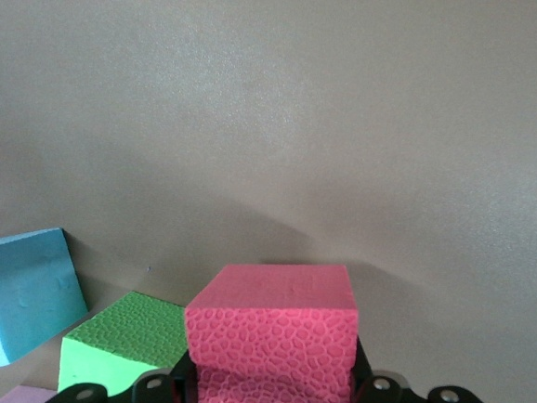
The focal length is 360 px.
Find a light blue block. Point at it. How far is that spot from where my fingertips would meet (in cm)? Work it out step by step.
Where the fingertips would meet: at (277, 362), depth ≈ 16.4 cm
Light blue block: at (33, 287), depth ≈ 20.0 cm
Forward = object depth - fingertip depth = 20.0 - 16.4 = 3.6 cm
Right of the fingertips ≈ -13.9 cm
Down from the fingertips ≈ -2.8 cm
Straight-line distance = sqrt(forward^2 + right^2 + down^2) = sqrt(3.6^2 + (-13.9)^2 + (-2.8)^2) = 14.6 cm
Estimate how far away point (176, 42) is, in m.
0.194
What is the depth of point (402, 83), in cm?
18.6
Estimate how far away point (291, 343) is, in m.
0.127
